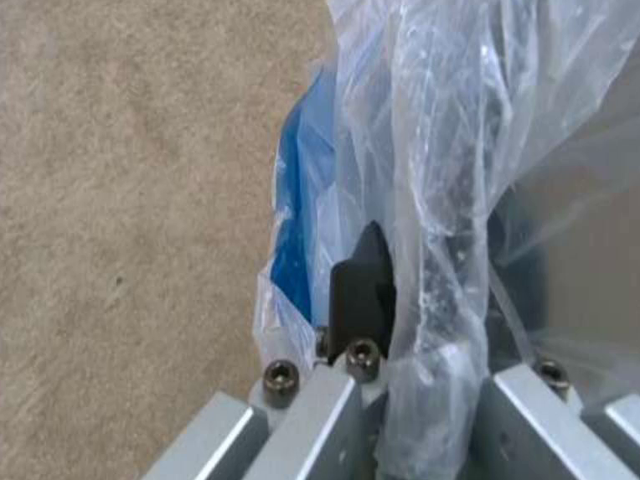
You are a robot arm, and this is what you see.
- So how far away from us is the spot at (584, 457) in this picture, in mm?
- around 65 millimeters
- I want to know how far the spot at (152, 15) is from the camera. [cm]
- around 52.4 centimeters
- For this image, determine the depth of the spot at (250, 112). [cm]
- around 48.4 centimeters
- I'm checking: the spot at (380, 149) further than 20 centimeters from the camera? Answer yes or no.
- no
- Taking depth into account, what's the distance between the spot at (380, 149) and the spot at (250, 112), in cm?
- around 35.8 centimeters
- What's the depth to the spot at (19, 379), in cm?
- around 39.9 centimeters
